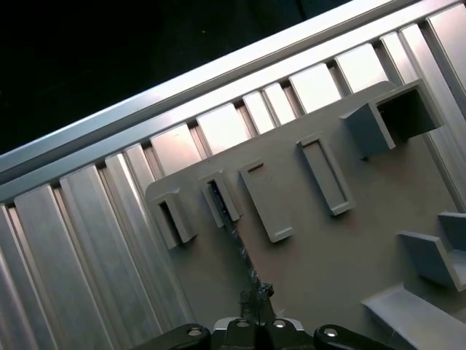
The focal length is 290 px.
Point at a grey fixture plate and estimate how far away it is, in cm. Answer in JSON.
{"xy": [338, 259], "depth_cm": 21.1}
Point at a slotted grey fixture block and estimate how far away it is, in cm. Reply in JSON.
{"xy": [403, 113], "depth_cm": 19.9}
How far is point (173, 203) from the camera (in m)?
0.194
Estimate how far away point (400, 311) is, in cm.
18.0
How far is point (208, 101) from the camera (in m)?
0.225
